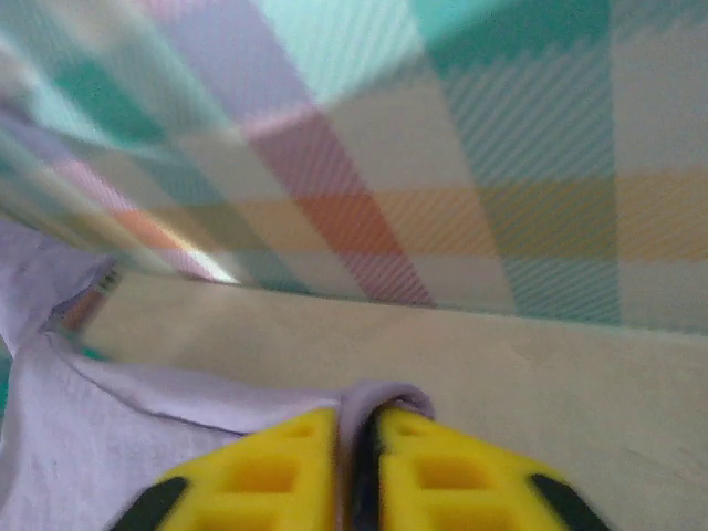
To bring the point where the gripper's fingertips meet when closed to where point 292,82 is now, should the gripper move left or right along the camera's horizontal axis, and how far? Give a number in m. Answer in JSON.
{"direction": "left", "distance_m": 0.039}

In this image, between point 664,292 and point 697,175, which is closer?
point 697,175

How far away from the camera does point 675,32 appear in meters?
0.19

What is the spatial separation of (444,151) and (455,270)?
14.5 centimetres

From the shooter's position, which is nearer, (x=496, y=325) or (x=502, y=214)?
(x=502, y=214)

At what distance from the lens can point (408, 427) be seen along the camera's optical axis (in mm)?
81

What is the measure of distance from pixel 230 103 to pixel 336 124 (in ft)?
0.28

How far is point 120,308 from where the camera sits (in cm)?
74.7

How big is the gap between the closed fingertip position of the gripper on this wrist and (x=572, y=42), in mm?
209

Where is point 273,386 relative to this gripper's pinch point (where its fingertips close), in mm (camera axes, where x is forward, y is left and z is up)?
(403, 87, -101)

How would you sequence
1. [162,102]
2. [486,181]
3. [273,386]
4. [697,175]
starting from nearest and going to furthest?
[697,175], [486,181], [162,102], [273,386]

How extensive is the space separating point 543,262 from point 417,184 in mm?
123

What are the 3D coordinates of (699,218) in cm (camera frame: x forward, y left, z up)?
(26.2, -21.4, 3.0)

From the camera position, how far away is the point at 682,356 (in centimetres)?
32.9

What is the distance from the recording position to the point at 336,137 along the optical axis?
1.035 ft

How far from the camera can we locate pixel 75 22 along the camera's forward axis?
0.31 m

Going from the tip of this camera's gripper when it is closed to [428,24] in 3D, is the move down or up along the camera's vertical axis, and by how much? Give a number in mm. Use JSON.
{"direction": "up", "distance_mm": 160}

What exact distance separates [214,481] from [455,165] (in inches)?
10.68

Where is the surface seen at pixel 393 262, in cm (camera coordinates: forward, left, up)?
(43.5, -4.4, 0.4)

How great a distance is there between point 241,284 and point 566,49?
1.705 feet

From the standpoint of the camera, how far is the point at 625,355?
0.35m

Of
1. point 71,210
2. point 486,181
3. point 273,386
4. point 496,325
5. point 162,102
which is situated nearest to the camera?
point 486,181

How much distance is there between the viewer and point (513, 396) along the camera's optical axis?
1.213 feet

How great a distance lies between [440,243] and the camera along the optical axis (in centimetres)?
38.0

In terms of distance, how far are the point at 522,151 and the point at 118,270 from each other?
0.78m

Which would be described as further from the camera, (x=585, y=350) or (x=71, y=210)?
(x=71, y=210)

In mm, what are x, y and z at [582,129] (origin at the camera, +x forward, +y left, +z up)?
(241, -131, 77)
